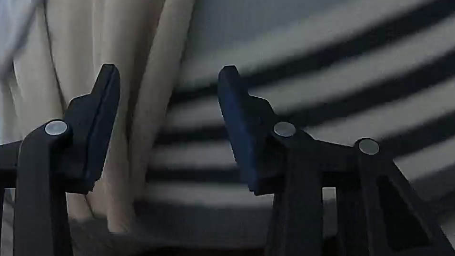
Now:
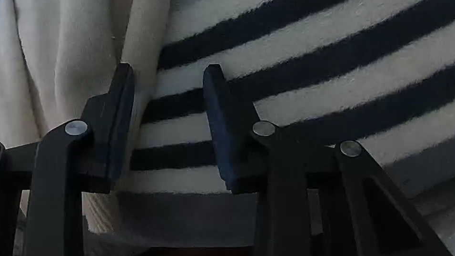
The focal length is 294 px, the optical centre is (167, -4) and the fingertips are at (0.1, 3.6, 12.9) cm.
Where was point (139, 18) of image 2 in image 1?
[156, 61]
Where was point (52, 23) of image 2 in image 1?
[87, 58]
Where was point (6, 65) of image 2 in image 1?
[42, 87]
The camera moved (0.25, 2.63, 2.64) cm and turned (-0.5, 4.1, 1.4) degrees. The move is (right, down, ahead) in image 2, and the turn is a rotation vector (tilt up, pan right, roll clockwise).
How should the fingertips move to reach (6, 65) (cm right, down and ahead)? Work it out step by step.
In image 1: (42, 87)
Lens distortion: large, but it has little effect on this depth
Corrected for the turn = (42, 87) rotated by (0.5, -4.1, -1.4) degrees = (19, 91)
Parallax in y = 91 - 65 = 26 px
Pixels from centre = 91 - (-4) = 95 px
Depth = (focal length · move down - pixels from centre · move ahead) / parallax = (294 · 2.63 - 95 · 2.64) / 26 = (773.22 - 250.8) / 26 = 522.42 / 26 = 20.1 cm
Right of the camera ≈ -12.6 cm
Down from the camera ≈ 5.4 cm
From the fingertips = (right, down, depth) - fingertips = (-12.6, 5.4, 20.1) - (0.1, 3.6, 12.9) = (-12.7, 1.8, 7.2) cm
If I closed now, would that point be between the fingertips? no
